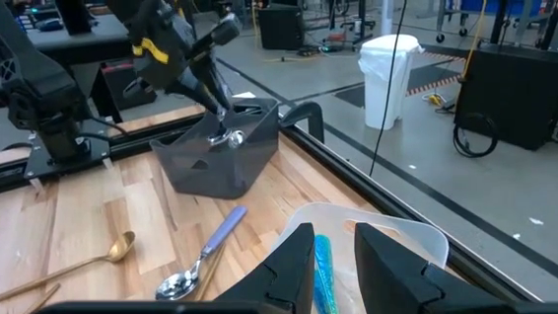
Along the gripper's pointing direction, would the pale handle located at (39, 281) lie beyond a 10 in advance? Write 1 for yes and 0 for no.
0

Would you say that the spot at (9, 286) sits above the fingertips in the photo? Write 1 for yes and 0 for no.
0.

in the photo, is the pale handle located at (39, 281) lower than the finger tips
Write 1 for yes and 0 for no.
1.

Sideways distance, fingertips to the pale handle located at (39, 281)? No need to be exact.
Maybe 12 in left.

